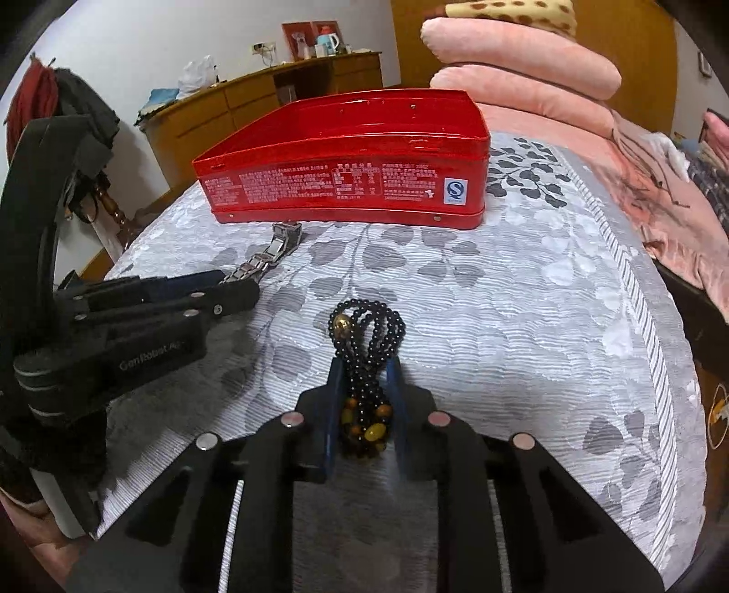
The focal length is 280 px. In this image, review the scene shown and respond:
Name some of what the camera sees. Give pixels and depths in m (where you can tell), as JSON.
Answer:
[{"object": "watch band", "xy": [273, 255]}, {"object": "tin", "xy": [346, 169], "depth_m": 0.174}]

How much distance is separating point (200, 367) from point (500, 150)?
0.371m

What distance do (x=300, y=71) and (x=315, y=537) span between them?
243.4cm

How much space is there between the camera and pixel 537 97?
0.548m

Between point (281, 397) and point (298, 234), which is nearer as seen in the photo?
point (281, 397)

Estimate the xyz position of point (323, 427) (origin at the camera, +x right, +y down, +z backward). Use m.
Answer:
(-0.013, 0.038, -0.078)

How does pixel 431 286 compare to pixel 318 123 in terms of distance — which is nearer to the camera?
pixel 431 286

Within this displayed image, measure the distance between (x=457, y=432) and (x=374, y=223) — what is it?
6.50 inches

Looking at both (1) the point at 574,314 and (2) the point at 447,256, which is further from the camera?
(2) the point at 447,256

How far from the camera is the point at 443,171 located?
0.158 m

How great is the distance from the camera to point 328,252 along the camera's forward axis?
18.7cm

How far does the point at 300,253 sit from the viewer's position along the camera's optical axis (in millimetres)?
191

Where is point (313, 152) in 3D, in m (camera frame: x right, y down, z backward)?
(-0.035, -0.098, -0.167)

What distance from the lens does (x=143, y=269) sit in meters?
0.218

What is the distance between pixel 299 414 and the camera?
3.13 inches

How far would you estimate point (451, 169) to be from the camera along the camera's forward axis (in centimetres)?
15.5

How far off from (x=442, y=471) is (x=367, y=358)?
0.231 ft

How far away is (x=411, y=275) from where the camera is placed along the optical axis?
16.3cm
